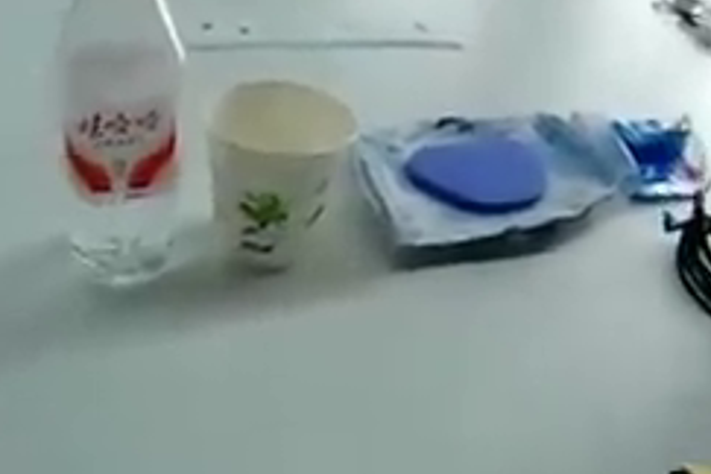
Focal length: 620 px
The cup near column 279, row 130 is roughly 2 in across.
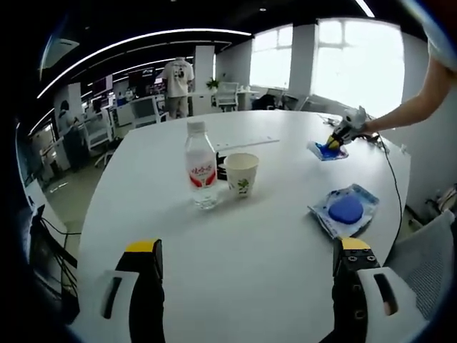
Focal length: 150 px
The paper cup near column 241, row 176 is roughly 2 in across.
